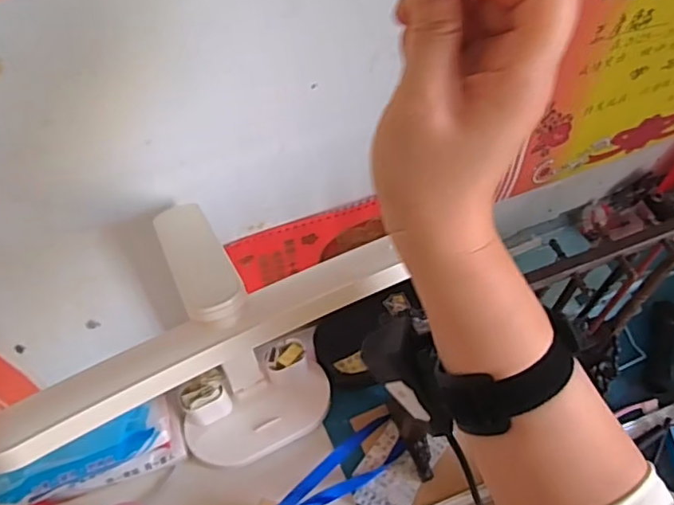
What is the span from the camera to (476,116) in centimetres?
21.9

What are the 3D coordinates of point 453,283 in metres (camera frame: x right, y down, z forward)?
(0.052, 0.014, 0.254)

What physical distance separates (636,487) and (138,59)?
382mm

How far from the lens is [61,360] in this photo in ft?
1.915

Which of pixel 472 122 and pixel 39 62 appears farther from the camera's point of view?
pixel 39 62

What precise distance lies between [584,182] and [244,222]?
0.466 metres

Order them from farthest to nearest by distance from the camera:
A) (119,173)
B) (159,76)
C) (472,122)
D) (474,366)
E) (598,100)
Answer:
(598,100) > (119,173) > (159,76) > (474,366) > (472,122)

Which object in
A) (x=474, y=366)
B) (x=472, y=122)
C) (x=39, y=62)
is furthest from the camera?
(x=39, y=62)

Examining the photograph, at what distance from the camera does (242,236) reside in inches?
21.74

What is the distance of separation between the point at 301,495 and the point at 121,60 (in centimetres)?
44.8

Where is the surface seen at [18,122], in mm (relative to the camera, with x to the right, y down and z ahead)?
(-196, -80, 381)

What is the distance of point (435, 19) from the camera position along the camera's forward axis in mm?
224

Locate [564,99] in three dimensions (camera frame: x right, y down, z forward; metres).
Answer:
(0.238, -0.158, 0.597)

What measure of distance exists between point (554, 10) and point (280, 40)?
24.5 cm

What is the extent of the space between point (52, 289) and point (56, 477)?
21.0 cm

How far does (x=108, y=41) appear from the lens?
0.369 meters

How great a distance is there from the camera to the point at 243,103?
0.444 metres

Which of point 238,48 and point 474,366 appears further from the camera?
point 238,48

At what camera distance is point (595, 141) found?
2.227ft

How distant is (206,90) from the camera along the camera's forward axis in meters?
0.425

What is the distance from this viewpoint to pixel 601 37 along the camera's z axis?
54.7 cm

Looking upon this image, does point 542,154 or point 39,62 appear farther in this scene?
point 542,154

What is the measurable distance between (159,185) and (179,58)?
0.363ft
